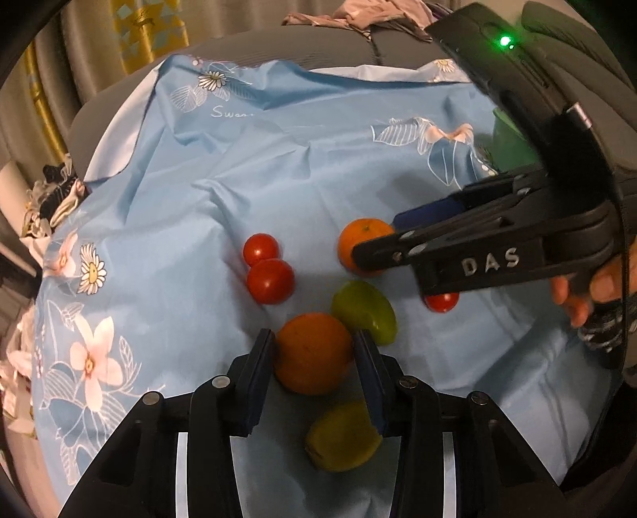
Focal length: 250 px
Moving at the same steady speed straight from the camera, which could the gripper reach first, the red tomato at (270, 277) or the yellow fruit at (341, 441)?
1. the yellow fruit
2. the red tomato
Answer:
1.
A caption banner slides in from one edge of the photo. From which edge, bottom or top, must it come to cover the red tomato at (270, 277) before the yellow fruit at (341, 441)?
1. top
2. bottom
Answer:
1.
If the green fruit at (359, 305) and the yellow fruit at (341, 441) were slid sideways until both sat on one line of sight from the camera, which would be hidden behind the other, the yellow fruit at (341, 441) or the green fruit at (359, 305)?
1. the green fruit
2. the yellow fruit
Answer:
1.
